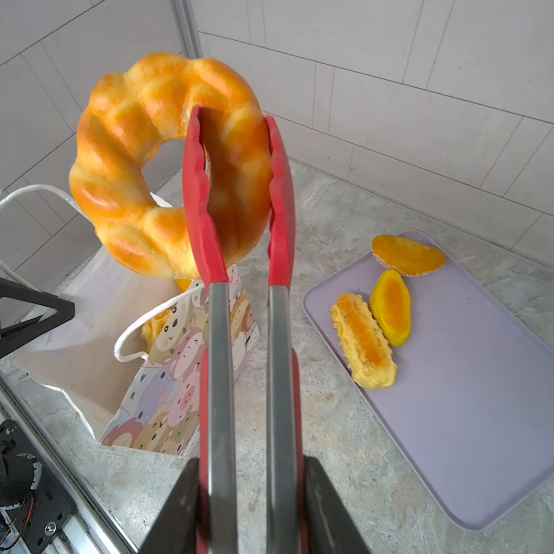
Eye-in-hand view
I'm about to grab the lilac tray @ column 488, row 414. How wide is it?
My estimate is 26.8 cm.
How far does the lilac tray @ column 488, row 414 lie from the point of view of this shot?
43.9 cm from the camera.
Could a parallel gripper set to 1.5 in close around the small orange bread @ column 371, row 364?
no
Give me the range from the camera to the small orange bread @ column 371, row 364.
45.1 cm or so.
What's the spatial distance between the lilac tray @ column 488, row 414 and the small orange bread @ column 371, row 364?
Just about 17.3 cm.
